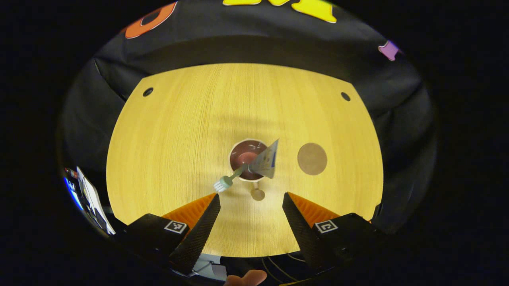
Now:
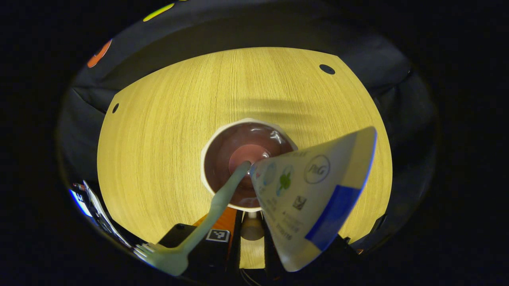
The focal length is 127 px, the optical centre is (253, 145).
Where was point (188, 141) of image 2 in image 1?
[208, 101]
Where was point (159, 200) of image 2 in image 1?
[178, 151]
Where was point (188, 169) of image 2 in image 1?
[208, 121]
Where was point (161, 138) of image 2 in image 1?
[183, 101]
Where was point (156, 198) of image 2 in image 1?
[175, 149]
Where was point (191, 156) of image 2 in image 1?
[211, 111]
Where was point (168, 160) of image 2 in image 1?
[190, 116]
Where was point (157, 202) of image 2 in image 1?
[176, 154]
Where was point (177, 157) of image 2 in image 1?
[199, 113]
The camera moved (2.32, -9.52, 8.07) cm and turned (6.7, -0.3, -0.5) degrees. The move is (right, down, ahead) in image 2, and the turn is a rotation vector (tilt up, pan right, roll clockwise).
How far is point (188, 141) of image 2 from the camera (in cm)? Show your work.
In image 1: (208, 101)
Lens distortion: too large to triangulate
Depth by eye ≈ 26.8 cm
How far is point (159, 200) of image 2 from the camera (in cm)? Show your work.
In image 1: (178, 151)
Lens distortion: too large to triangulate
Depth by eye ≈ 20.8 cm
